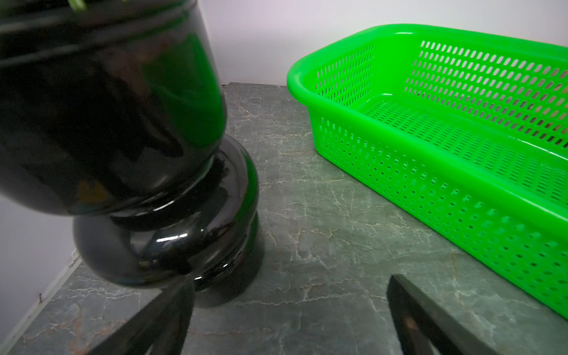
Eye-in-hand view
The spot at pixel (450, 238) or the spot at pixel (168, 278), which one's closer?

The spot at pixel (168, 278) is nearer.

Find the distance between the spot at pixel (88, 334) and the camera.

Its depth is about 15.5 cm.

What's the range from the camera to the spot at pixel (81, 331)?

Around 15.7 cm.

Compare the depth of the spot at pixel (187, 300) and the spot at pixel (471, 144); which is closer to the camera?

The spot at pixel (187, 300) is in front.

From where this photo was taken, how far away is the spot at pixel (410, 308)?

That's 7.8 cm.

